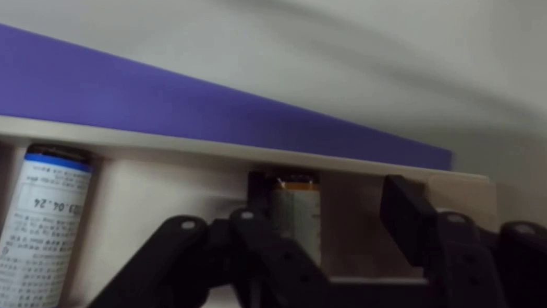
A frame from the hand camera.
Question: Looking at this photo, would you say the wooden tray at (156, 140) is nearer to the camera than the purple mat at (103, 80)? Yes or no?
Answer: Yes

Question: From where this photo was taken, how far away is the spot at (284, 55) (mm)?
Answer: Roughly 196 millimetres

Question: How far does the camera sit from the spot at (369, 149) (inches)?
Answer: Roughly 7.9 inches

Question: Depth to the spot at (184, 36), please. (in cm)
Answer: Roughly 18.2 centimetres

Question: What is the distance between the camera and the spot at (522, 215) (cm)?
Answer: Roughly 22.2 centimetres

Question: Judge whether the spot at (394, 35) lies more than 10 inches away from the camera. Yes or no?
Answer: No

